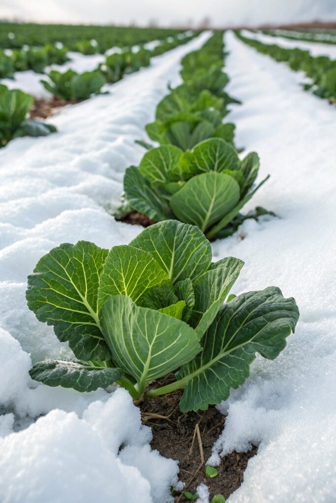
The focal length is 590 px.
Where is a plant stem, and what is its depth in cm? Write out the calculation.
Position in the image: (168, 388)
Edges: (146, 396), (189, 379)
Apparent size = √((189 - 146)² + (396 - 379)²) = 46 px
Physical size ≈ 6.7 cm
Distance from the camera = focal length × physical size / apparent size = 590 × 6.7 / 46 = 85.9 cm
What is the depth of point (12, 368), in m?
0.836
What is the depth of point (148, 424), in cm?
85.1
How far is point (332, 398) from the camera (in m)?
0.784
